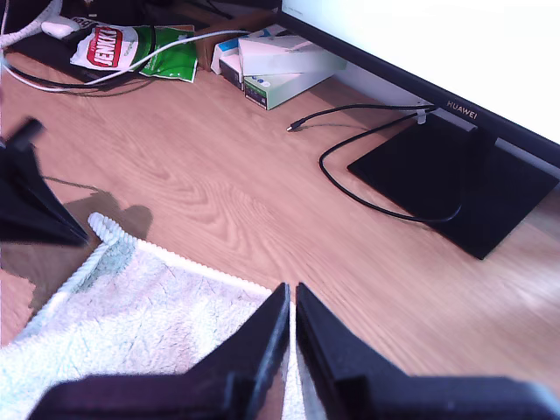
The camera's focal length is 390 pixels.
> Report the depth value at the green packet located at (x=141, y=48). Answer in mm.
Around 625 millimetres
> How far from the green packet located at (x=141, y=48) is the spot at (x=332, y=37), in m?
Around 0.332 metres
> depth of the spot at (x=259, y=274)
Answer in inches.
Around 14.7 inches
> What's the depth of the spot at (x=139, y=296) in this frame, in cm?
Around 34.3 centimetres
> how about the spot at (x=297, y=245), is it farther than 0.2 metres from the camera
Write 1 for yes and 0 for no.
1
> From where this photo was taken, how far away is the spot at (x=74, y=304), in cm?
Around 34.2 centimetres
